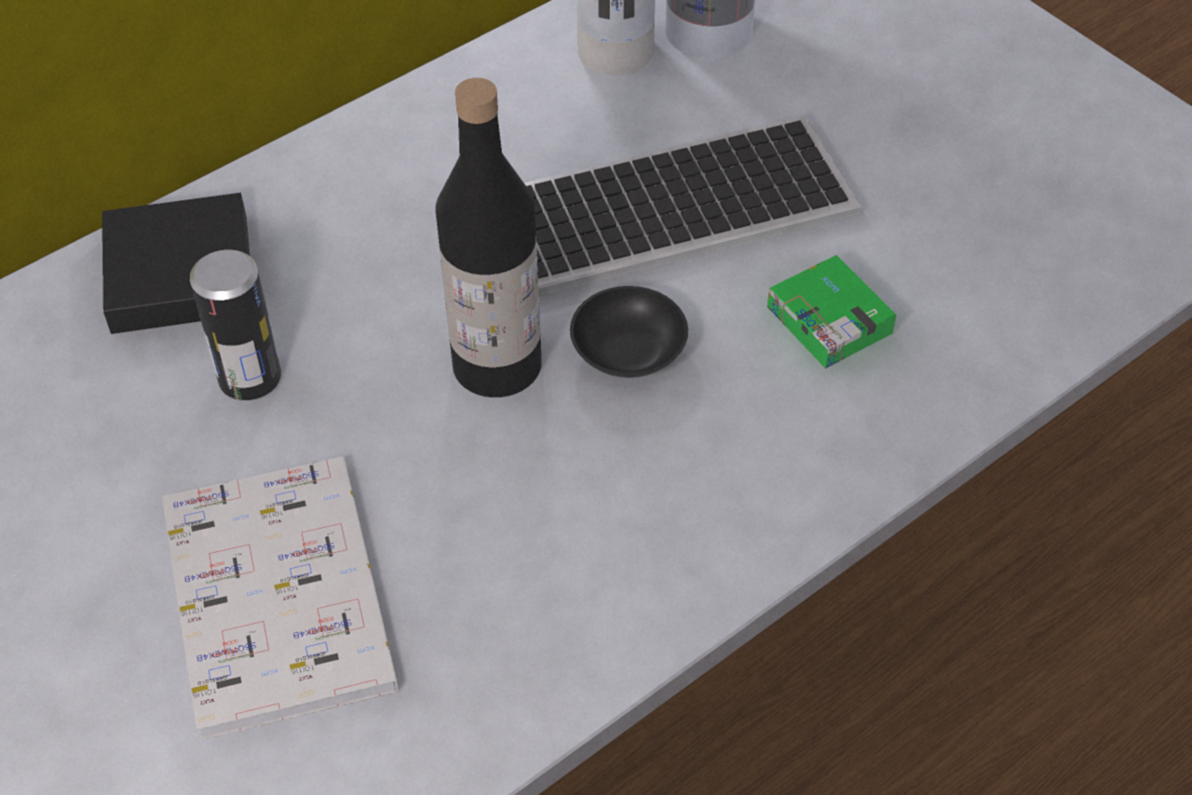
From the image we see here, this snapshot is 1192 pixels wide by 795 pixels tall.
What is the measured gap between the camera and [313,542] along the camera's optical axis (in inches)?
52.28

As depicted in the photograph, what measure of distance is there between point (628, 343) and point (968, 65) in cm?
49.8

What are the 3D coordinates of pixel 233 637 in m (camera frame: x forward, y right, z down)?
(1.275, -0.269, 0.178)

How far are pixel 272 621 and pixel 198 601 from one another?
0.060 meters

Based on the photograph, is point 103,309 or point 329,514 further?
point 103,309

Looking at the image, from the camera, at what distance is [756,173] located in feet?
5.186

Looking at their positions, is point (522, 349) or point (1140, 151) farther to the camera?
point (1140, 151)

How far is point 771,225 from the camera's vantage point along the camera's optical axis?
5.062ft

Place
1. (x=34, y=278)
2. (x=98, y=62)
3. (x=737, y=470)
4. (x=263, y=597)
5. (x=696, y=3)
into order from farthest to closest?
1. (x=98, y=62)
2. (x=696, y=3)
3. (x=34, y=278)
4. (x=737, y=470)
5. (x=263, y=597)

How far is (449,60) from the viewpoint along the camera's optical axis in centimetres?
170.9

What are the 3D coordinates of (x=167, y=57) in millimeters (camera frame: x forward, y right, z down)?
(1837, -457, -363)

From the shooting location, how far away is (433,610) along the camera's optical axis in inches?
51.52

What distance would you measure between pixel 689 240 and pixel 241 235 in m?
0.395

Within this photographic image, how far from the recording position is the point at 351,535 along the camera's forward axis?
1332mm

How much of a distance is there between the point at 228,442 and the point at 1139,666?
1.280 metres

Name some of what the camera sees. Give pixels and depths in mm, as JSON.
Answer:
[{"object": "box", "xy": [164, 257], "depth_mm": 1499}]

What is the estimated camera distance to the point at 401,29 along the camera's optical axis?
203.7 centimetres

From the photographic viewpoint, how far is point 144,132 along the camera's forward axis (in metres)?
1.882
